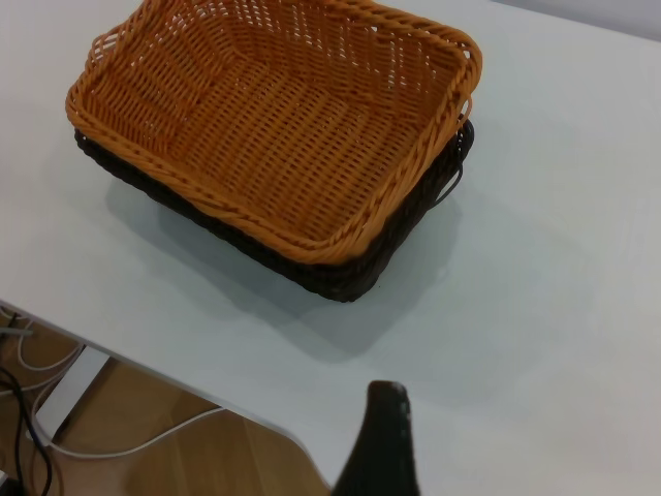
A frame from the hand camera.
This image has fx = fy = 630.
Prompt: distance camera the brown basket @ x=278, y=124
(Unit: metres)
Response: 0.560 m

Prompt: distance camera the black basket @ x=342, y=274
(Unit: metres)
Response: 0.431 m

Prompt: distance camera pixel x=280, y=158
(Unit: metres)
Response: 0.543 m

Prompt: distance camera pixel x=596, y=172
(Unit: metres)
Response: 0.592 m

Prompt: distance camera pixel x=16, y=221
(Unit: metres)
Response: 0.591 m

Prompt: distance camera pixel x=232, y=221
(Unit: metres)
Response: 0.420 m

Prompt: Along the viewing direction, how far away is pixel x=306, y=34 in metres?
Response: 0.531 m

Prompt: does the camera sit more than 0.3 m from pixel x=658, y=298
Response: yep

